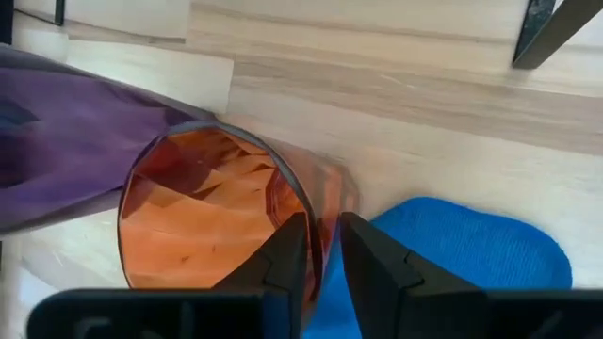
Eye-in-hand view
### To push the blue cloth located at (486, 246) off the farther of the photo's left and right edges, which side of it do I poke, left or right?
right

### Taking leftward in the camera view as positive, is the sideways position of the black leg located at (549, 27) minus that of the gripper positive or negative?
negative

